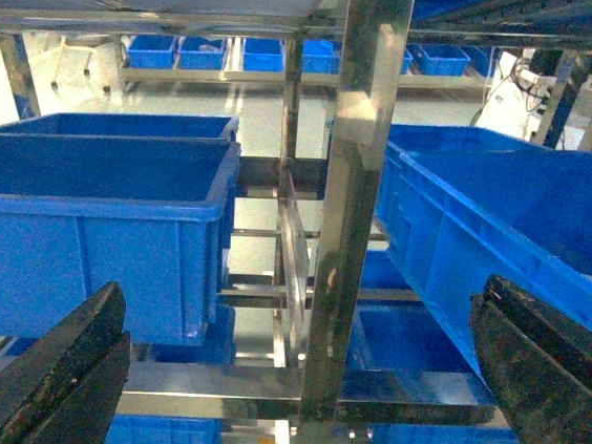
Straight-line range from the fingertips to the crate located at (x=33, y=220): 39.2 cm.
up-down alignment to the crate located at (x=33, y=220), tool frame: Down 15.7 cm.
